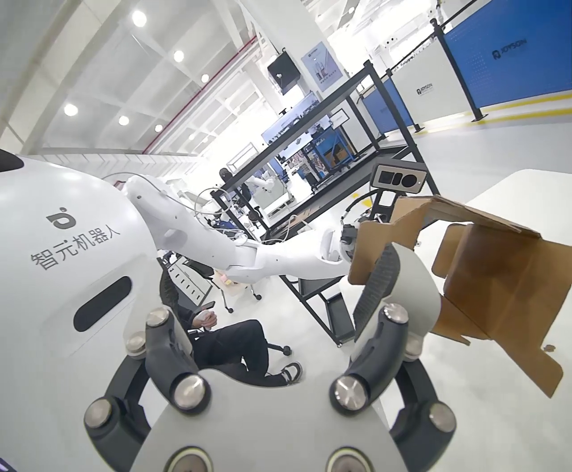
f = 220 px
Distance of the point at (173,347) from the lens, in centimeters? 7.0 cm
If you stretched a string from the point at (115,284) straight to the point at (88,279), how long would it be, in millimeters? 32 mm
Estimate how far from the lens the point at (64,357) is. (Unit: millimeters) 158 mm
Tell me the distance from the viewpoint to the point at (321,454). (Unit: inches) 1.7 in
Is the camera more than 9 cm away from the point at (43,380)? yes
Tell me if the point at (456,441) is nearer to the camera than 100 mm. no
